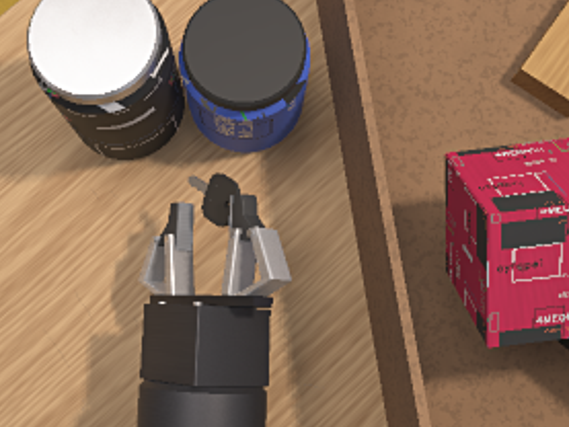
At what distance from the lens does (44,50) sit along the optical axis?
18.04 inches

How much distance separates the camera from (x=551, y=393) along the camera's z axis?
0.577 metres

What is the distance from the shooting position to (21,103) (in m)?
0.599

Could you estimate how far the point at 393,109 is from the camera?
60.4cm

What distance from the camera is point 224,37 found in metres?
0.497

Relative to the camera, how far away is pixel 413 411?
467mm

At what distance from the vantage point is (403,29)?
61.4cm

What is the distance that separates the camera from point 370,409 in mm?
574

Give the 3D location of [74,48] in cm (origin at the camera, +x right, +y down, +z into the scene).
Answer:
(-11.5, -9.1, 45.9)

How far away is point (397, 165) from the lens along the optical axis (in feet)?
1.961

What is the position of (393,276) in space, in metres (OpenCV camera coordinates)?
(0.056, 0.032, 0.468)
